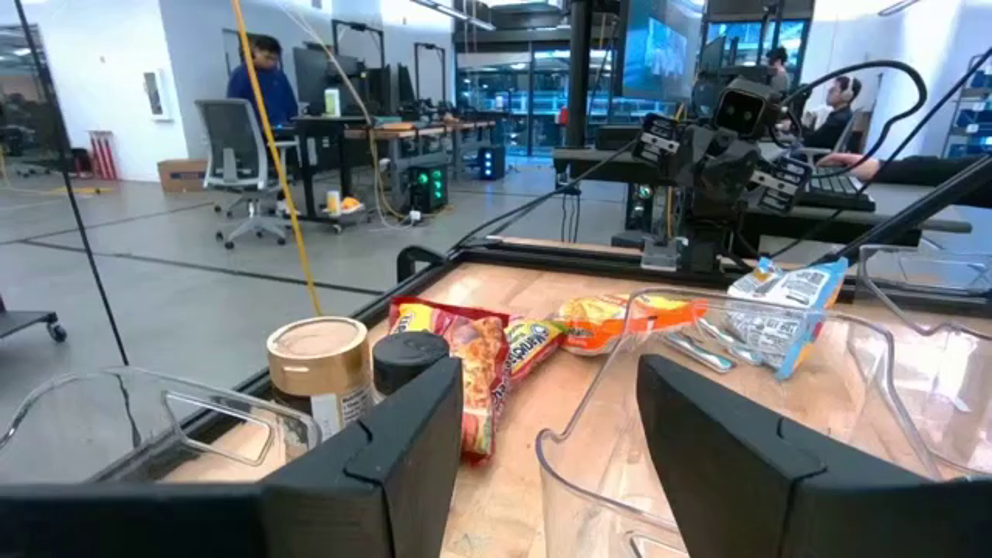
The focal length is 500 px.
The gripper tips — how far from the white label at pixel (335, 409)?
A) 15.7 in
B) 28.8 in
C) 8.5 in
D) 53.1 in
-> C
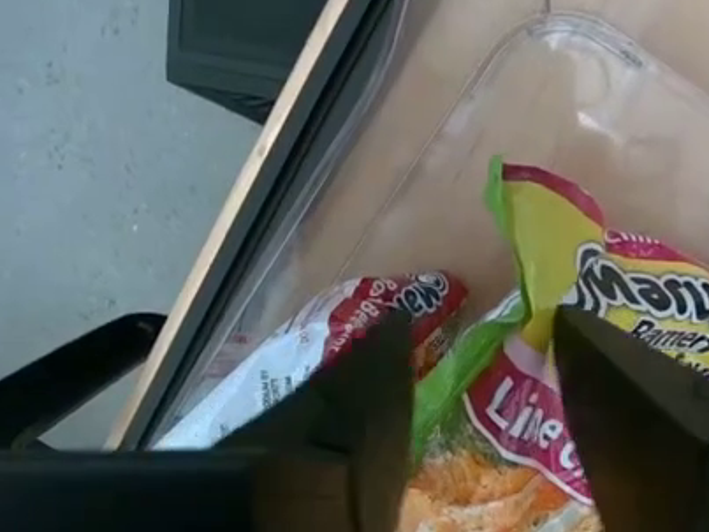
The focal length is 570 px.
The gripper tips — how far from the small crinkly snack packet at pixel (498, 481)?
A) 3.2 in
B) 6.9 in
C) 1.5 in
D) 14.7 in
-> C
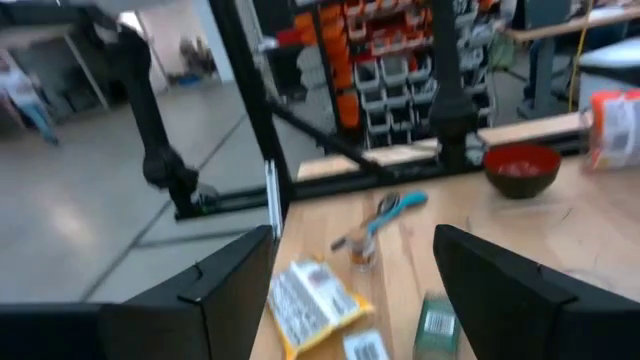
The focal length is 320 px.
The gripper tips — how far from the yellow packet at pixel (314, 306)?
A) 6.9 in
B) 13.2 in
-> B
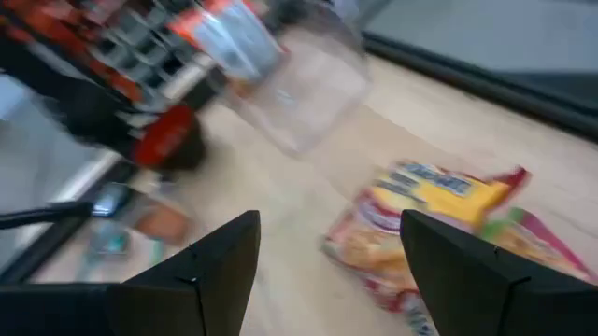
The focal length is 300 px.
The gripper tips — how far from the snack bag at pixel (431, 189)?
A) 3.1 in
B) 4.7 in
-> B
